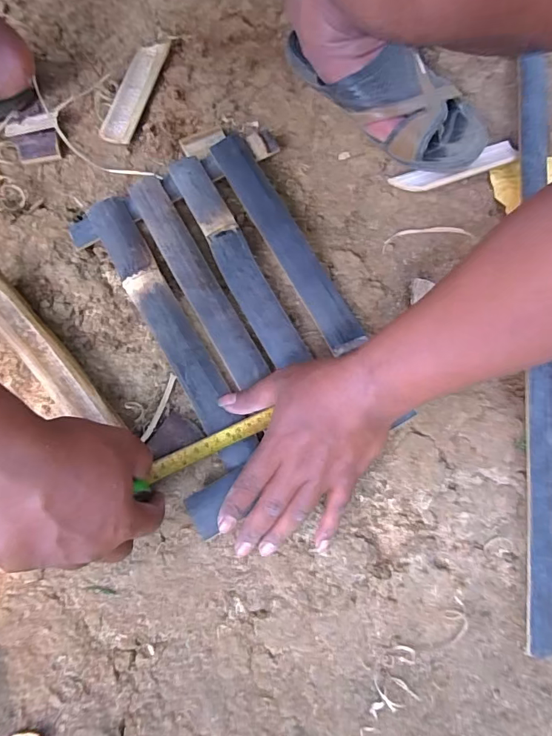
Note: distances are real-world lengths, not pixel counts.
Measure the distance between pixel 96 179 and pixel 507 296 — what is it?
448 millimetres

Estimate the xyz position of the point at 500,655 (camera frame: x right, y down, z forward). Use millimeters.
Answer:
(180, 231, 355)

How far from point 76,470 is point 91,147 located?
1.346 ft

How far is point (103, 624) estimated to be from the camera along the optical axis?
365mm

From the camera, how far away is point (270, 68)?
0.546 m

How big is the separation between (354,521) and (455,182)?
0.373 meters

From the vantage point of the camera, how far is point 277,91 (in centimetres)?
53.4

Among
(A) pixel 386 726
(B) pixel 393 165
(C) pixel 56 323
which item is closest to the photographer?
(A) pixel 386 726

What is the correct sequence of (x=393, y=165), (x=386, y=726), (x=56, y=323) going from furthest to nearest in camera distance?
(x=393, y=165) → (x=56, y=323) → (x=386, y=726)

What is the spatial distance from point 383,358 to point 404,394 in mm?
29

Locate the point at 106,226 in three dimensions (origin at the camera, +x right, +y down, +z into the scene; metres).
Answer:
(-0.171, -0.143, 0.451)

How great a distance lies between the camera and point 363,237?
47.5 cm

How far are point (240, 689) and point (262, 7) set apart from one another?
2.474ft

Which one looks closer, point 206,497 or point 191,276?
point 206,497

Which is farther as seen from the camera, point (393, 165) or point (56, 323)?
point (393, 165)

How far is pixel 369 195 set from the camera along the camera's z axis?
488 mm

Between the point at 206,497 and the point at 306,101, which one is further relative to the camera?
the point at 306,101

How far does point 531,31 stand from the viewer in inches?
9.28

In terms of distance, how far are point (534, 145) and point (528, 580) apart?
0.429 meters

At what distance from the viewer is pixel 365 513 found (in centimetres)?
38.6

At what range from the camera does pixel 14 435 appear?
23.5 centimetres

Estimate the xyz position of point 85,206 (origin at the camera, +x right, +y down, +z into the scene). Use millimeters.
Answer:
(-209, -178, 489)

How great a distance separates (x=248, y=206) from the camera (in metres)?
0.457
